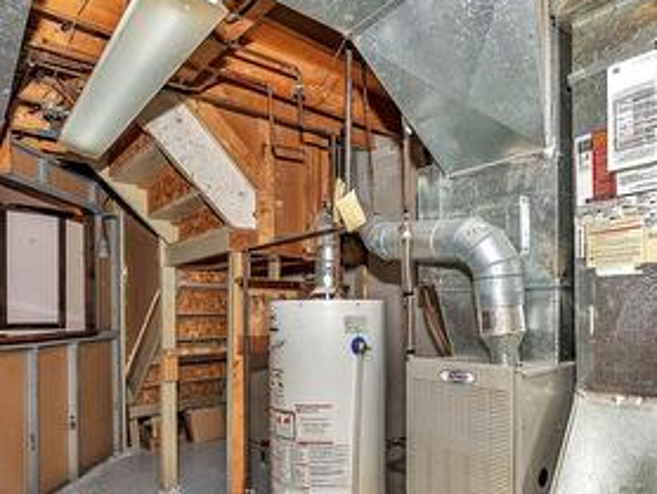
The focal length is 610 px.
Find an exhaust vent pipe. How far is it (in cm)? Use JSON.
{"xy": [480, 263], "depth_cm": 229.5}
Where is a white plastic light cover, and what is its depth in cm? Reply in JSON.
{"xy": [140, 57], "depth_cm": 230.7}
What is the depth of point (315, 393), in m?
2.814
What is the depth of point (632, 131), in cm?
192.6
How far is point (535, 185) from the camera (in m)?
2.315
